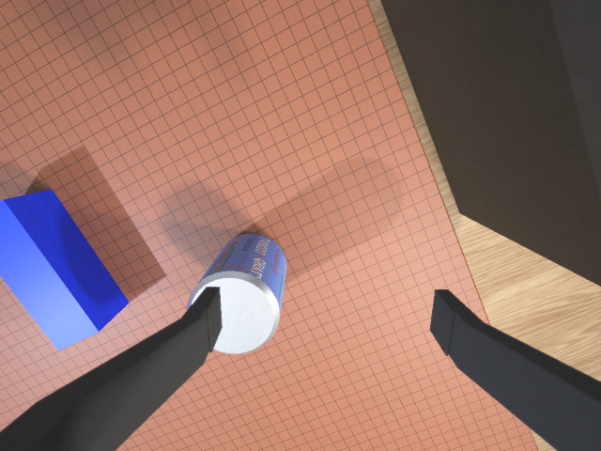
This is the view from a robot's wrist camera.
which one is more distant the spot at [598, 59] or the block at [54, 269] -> spot at [598, 59]
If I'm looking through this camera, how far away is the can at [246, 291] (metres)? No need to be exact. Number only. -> 0.26
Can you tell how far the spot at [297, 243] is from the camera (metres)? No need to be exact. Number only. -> 0.36
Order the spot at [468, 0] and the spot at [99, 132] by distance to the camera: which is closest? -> spot at [99, 132]
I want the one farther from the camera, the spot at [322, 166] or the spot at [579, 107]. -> spot at [579, 107]
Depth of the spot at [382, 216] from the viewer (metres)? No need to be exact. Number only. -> 0.35
